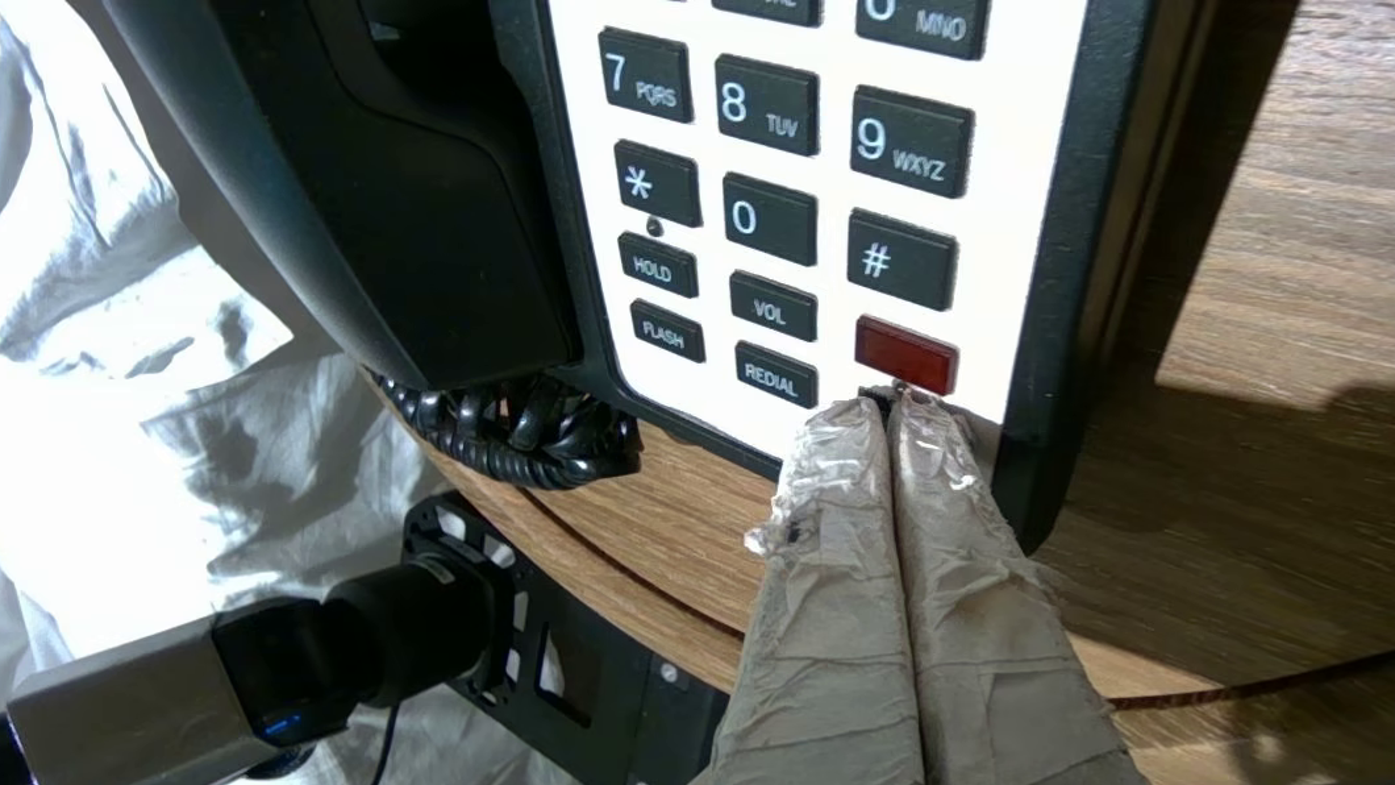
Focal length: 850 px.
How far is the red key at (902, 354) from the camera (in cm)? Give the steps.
Actual span ≈ 1.4 cm
Opposite edges: (857, 337), (956, 374)
Apparent span = √((956 − 857)² + (374 − 337)²) = 106 px
Depth = focal length × actual span ÷ apparent span = 850 × 1.4 ÷ 106 = 11.2 cm
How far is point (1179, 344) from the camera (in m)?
0.128
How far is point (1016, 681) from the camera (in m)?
0.084
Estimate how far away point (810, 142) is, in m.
0.101
